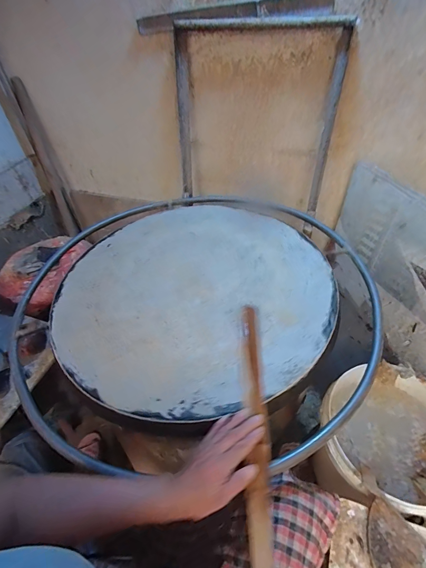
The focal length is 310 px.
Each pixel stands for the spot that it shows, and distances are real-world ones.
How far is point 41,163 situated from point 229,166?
846 mm

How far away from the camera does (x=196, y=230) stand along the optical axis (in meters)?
0.876

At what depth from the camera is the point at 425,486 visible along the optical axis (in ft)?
1.918

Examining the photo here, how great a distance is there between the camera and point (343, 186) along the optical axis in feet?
3.198

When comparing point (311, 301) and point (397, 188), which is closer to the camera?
point (311, 301)

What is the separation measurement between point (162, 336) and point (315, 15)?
2.638 feet

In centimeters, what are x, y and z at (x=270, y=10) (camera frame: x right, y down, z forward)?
(13.7, -65.7, 74.4)

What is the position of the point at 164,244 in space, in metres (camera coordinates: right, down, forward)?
(-0.131, -0.106, 0.833)

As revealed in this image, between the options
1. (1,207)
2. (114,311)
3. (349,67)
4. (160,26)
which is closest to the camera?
(114,311)

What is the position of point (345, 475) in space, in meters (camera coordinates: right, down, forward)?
(0.260, 0.375, 0.607)

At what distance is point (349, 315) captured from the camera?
1.076 metres

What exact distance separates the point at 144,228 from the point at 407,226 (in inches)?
27.65

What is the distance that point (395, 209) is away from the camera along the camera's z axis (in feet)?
2.678

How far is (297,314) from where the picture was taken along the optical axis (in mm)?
637

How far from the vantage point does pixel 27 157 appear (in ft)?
4.267

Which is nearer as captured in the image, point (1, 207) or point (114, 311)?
point (114, 311)

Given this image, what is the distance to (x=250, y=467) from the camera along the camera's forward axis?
433 mm

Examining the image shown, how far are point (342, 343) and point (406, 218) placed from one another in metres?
0.493

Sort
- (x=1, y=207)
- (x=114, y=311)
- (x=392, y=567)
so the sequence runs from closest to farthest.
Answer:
(x=392, y=567), (x=114, y=311), (x=1, y=207)

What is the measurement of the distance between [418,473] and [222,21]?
1.144 m

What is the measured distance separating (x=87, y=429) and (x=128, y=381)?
0.803 m

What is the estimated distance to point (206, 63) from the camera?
86.6cm

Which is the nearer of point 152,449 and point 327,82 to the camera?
point 152,449
